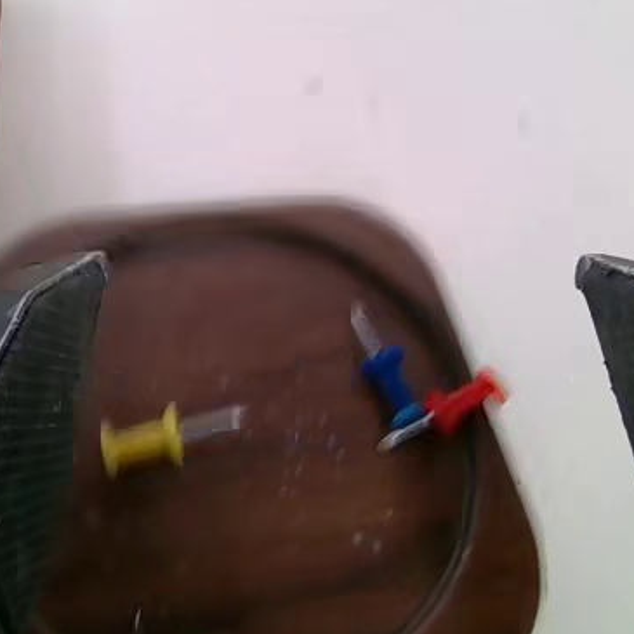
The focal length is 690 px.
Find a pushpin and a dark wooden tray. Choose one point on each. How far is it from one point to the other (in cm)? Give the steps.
Pushpin: pixel (153, 442), depth: about 12.2 cm
Dark wooden tray: pixel (292, 539), depth: about 11.7 cm
Gap across the image: about 2.9 cm
Depth gap = 12.2 - 11.7 = 0.5 cm
Straight-line distance = sqrt(gap across the image^2 + depth gap^2) = sqrt(2.9^2 + 0.5^2) = 2.9 cm
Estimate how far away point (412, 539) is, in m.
0.121
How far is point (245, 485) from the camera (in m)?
0.120
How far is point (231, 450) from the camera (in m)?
0.123
